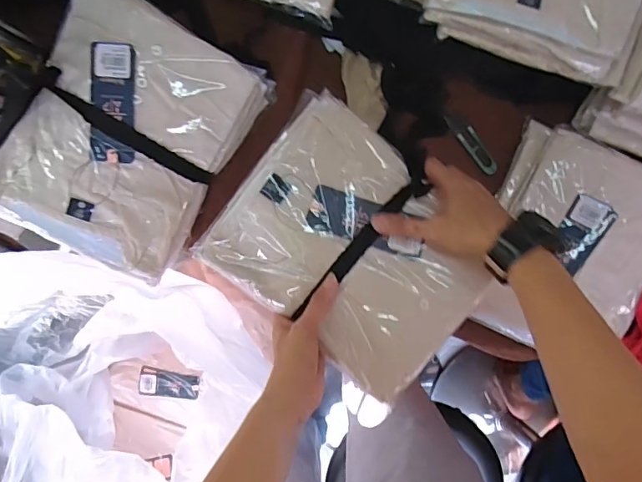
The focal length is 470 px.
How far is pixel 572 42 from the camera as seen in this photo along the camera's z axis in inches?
19.61

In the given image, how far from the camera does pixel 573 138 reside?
1.913 ft

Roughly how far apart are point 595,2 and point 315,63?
320 millimetres

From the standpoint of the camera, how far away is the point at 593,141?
580mm

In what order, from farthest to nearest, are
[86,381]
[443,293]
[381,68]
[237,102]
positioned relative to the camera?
1. [86,381]
2. [381,68]
3. [237,102]
4. [443,293]

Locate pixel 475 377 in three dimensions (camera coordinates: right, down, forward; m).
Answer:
(0.417, 0.370, 1.262)

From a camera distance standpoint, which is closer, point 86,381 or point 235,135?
point 235,135

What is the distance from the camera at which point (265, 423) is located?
0.414 meters

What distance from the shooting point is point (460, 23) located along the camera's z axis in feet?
1.715

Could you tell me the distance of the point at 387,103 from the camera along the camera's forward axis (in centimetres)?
59.5

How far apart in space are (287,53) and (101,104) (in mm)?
228

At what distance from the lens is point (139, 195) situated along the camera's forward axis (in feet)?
1.673

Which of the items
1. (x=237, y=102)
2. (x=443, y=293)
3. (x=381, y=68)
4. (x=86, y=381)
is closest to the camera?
(x=443, y=293)

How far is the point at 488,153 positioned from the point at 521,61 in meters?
0.120

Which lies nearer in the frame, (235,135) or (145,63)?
(145,63)

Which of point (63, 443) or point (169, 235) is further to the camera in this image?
point (63, 443)

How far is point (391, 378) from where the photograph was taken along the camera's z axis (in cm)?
47.6

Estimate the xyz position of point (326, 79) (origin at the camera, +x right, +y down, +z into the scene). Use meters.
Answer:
(0.008, -0.211, 0.613)

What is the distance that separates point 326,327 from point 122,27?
37.6 centimetres

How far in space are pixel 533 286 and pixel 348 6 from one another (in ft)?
1.251

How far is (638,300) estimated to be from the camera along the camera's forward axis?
603 millimetres

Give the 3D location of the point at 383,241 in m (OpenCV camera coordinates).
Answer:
(0.063, 0.000, 0.468)

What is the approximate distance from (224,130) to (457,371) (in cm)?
101.2
